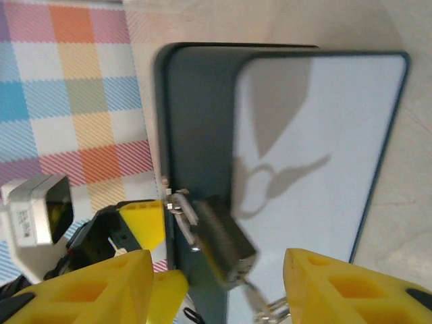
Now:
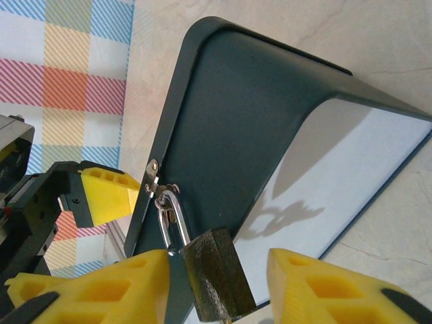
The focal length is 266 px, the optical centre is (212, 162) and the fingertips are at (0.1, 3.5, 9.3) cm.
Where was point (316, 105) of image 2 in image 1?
[240, 67]
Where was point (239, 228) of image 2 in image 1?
[231, 192]
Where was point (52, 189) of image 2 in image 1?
[101, 230]
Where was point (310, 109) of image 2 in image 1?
[236, 71]
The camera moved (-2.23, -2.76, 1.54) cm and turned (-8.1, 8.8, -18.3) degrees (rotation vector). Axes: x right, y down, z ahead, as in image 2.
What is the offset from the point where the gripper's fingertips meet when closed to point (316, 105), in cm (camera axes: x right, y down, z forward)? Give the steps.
Match in image 1: (240, 67)
Lens distortion: small
With the camera's turn undone = (240, 67) rotated by (8.1, -8.8, 18.3) degrees = (236, 32)
Disparity in x = 236 - 316 = -80 px
Pixels from centre = 236 - 212 = 24 px
Depth = (focal length * move right - pixels from centre * move ahead) / disparity = (266 * (-2.23) - 24 * 1.54) / (-80) = (-593.18 - 36.96) / (-80) = -630.14 / (-80) = 7.9 cm
Right of the camera = (x - centre x) * depth / focal length = (316 - 212) * 7.9 / 266 = 3.1 cm
Down from the camera = (y - centre y) * depth / focal length = (105 - 162) * 7.9 / 266 = -1.7 cm
Offset = (right, down, depth) - fingertips = (3.1, -1.7, 7.9) - (0.1, 3.5, 9.3) = (3.0, -5.2, -1.4) cm
Between the fingers? no
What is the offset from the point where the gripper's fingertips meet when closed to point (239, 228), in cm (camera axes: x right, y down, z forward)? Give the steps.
Match in image 1: (231, 192)
Lens distortion: small
With the camera's turn undone = (231, 192) rotated by (8.1, -8.8, 18.3) degrees = (186, 153)
Disparity in y = 153 - 228 = -75 px
Pixels from centre = 153 - 162 = -9 px
Depth = (focal length * move down - pixels from centre * move ahead) / disparity = (266 * (-2.76) - (-9) * 1.54) / (-75) = (-734.16 - (-13.86)) / (-75) = -720.3 / (-75) = 9.6 cm
Right of the camera = (x - centre x) * depth / focal length = (239 - 212) * 9.6 / 266 = 1.0 cm
Down from the camera = (y - centre y) * depth / focal length = (228 - 162) * 9.6 / 266 = 2.4 cm
Offset = (right, down, depth) - fingertips = (1.0, 2.4, 9.6) - (0.1, 3.5, 9.3) = (0.9, -1.1, 0.3) cm
Between the fingers? maybe
